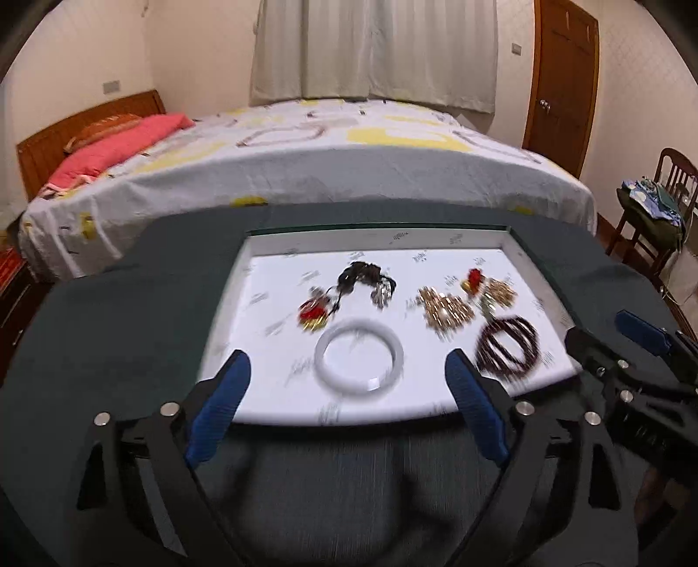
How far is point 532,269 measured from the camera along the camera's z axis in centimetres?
26.0

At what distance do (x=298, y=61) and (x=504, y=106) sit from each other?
149.7cm

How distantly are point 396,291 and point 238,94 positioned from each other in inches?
77.28

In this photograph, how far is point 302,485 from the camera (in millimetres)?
134

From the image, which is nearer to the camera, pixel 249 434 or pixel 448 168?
pixel 249 434

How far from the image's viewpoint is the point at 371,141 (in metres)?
0.468

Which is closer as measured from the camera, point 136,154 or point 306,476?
point 306,476

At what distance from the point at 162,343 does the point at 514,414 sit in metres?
0.275

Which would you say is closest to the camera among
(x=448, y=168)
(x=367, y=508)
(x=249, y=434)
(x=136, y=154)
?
(x=367, y=508)

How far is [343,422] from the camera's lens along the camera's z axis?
6.61 inches

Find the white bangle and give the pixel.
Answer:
(358, 357)

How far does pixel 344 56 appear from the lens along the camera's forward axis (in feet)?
4.085

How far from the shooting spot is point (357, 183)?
0.467 meters

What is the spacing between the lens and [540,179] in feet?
1.448

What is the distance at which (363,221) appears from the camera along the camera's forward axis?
0.402 m

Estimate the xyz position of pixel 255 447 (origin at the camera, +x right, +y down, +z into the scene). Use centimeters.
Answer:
(-6.4, 11.3, 15.1)

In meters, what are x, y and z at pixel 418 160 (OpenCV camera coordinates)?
(0.127, -0.224, 0.447)

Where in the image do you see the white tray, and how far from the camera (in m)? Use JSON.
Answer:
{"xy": [280, 406], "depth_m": 0.176}

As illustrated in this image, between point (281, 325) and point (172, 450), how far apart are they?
0.182m
